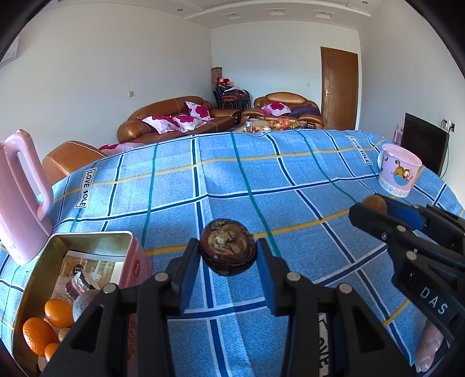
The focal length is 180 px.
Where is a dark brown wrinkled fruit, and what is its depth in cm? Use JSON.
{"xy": [228, 250], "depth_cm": 10.6}
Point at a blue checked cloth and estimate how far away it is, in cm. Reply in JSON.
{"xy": [291, 186], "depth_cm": 27.5}
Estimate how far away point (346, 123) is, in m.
3.225
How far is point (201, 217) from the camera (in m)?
0.230
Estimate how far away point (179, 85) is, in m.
2.815
